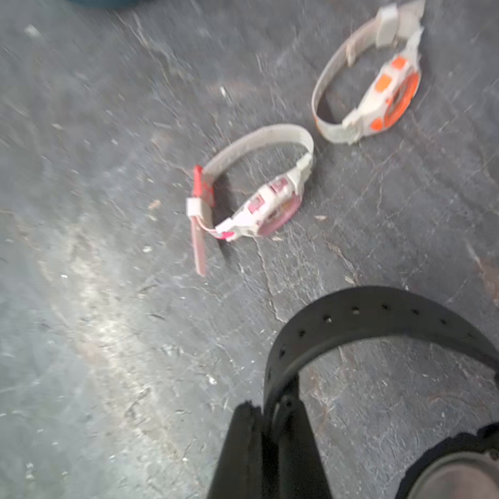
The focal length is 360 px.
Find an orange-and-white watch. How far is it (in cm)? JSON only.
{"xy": [393, 25], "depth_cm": 17.3}
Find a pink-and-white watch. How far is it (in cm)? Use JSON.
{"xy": [264, 213], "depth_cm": 15.5}
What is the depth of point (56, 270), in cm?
18.7
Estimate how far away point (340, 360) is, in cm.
18.3
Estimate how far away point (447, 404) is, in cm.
18.2
